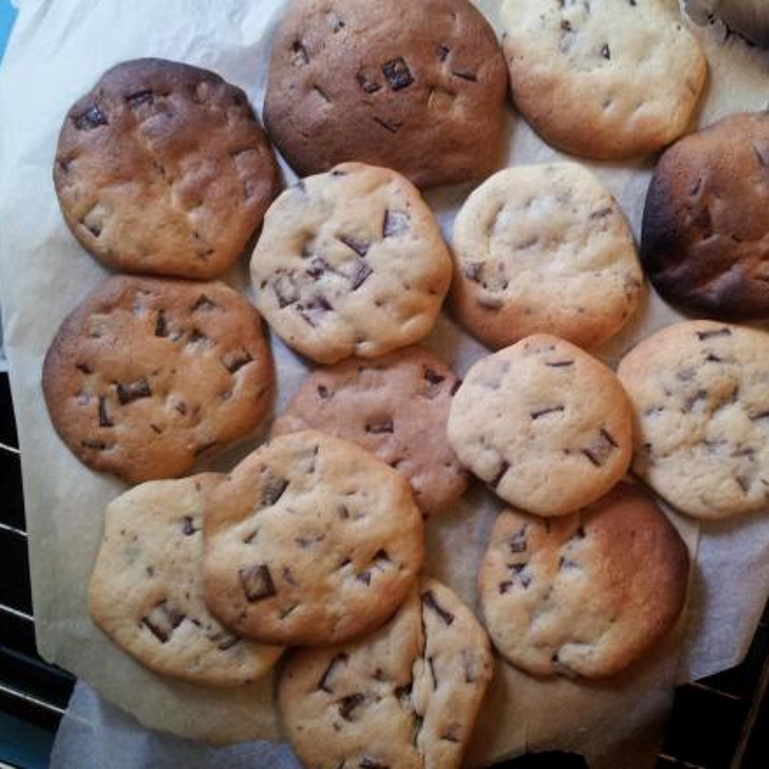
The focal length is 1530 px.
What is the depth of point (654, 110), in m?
0.557
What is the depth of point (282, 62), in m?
0.553
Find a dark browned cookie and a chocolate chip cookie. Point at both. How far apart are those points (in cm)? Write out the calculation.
Dark browned cookie: pixel (156, 374), depth: about 53.7 cm
Chocolate chip cookie: pixel (165, 170), depth: about 54.3 cm
Gap across the image: about 7.2 cm
Depth gap = 54.3 - 53.7 = 0.6 cm
Total distance = sqrt(gap across the image^2 + depth gap^2) = sqrt(7.2^2 + 0.6^2) = 7.2 cm
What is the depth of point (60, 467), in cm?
53.7
